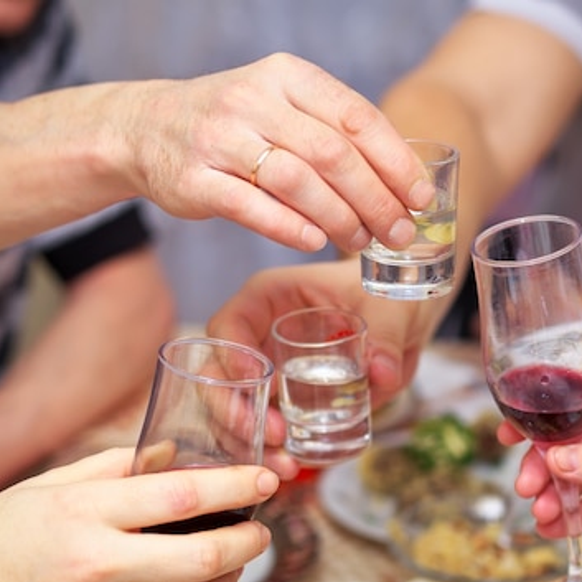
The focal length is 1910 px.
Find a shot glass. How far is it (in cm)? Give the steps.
Position in the image: (427, 241)
Edges: (398, 299), (452, 147)
Span in the image = sqrt((452 - 398)^2 + (299 - 147)^2) = 161 px
True span ≈ 7.1 cm
Distance from the camera = focal length * true span / span in the image = 1910 * 7.1 / 161 = 84.2 cm
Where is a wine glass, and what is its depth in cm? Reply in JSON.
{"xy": [551, 399], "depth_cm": 84.3}
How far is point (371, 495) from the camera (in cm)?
112.0
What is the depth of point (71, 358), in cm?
127.5
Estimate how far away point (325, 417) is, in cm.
90.7
